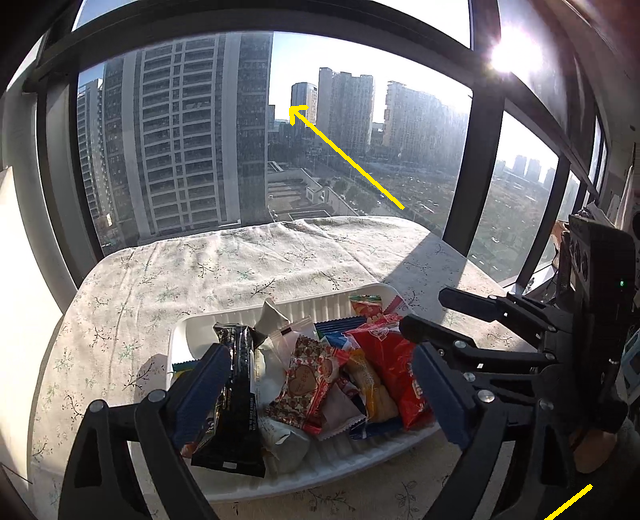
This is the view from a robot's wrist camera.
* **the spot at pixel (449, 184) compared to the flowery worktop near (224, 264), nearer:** the flowery worktop near (224, 264)
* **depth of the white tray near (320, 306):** 29.5cm
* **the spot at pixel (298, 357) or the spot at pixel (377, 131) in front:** the spot at pixel (298, 357)
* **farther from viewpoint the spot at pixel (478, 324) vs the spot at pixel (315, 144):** the spot at pixel (315, 144)
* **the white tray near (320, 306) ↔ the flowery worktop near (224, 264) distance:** 19.4cm
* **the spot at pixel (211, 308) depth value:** 30.0cm
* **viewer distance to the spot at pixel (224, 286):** 33.9cm
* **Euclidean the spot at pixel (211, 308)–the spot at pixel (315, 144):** 41.8cm
